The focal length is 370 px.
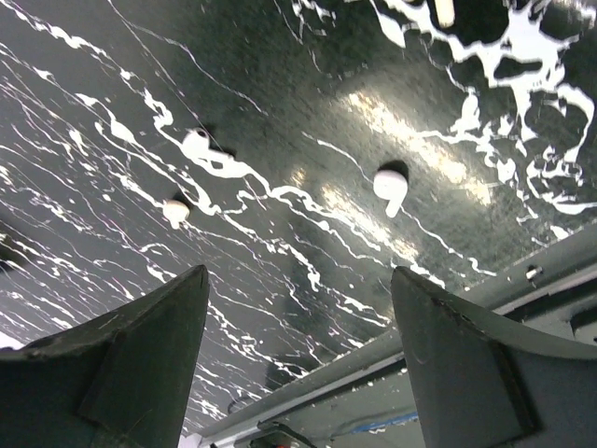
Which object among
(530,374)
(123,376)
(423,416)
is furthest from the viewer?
(423,416)

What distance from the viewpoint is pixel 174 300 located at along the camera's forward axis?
0.11 m

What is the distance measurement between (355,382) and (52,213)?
0.35 m

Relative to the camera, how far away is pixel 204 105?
0.715 ft

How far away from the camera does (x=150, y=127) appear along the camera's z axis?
0.24 metres

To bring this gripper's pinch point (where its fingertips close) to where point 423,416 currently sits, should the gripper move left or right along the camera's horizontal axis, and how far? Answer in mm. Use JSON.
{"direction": "right", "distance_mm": 40}

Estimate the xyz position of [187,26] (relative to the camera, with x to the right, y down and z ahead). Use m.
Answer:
(-0.060, -0.106, 0.190)

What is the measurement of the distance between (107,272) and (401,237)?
0.32 metres

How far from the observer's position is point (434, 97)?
0.17m

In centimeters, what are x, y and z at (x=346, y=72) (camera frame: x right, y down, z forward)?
(2.2, -7.6, 17.9)

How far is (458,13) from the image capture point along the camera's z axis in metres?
0.15

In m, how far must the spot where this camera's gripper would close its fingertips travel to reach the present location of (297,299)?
0.17

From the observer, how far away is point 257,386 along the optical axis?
0.47 metres

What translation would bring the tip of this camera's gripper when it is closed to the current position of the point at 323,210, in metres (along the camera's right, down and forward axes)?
(0.016, -0.031, 0.091)

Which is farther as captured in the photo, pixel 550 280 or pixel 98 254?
pixel 98 254

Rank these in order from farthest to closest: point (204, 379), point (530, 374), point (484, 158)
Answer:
point (204, 379) → point (484, 158) → point (530, 374)

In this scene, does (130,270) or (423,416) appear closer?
(423,416)

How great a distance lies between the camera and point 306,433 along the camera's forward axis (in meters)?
0.51

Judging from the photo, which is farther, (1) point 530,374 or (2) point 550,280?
(2) point 550,280

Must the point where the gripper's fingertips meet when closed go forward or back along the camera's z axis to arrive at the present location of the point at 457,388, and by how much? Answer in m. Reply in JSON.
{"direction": "back", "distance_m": 0.062}

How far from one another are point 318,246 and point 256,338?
0.551ft

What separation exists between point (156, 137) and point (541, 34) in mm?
221

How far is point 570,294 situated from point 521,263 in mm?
33

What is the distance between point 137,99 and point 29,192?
200 mm

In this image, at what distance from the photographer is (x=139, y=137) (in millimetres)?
252

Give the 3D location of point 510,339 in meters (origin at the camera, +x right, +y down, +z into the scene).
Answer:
(0.044, 0.023, 0.076)

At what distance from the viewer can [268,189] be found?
0.803 feet
